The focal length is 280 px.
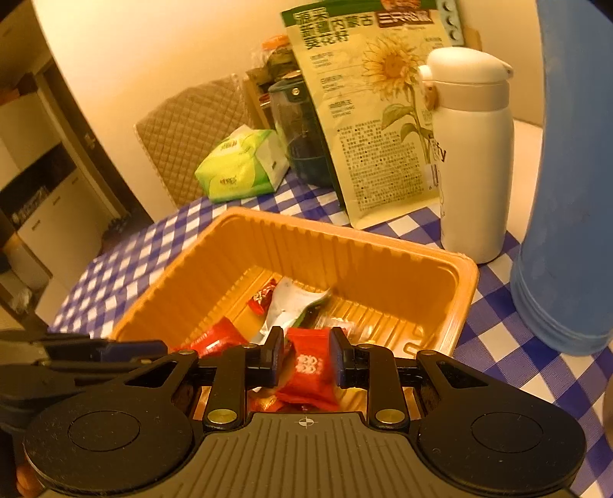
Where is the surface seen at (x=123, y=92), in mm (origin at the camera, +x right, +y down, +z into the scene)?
(-791, -753, 896)

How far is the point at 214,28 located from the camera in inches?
32.21

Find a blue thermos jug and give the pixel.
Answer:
(575, 191)

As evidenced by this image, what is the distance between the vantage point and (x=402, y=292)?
214 mm

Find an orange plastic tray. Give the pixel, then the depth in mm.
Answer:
(383, 264), 212 mm

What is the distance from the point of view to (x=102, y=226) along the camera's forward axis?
2453 mm

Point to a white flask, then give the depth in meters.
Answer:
[471, 157], 0.169 meters

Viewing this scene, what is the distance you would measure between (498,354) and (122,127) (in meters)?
1.453

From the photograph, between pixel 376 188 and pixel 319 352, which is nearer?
pixel 319 352

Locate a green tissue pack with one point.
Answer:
(241, 168)

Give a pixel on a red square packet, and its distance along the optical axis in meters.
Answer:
[312,367], 0.197 meters

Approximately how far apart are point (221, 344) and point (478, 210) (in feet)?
0.810

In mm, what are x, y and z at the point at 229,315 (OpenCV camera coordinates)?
(-81, 54, 299)

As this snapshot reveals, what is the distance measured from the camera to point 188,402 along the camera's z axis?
7.3 cm

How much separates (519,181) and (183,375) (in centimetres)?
41.0

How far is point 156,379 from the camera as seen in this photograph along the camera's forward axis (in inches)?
2.95

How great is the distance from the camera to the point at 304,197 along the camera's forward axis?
40.7 centimetres

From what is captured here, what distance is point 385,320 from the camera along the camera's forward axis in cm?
23.4

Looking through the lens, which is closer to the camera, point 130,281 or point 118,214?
point 130,281

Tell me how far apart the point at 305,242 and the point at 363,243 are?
0.203 ft

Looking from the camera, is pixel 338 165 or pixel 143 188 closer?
pixel 338 165

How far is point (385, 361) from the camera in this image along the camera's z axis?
3.32 inches

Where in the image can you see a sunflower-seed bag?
(376, 126)
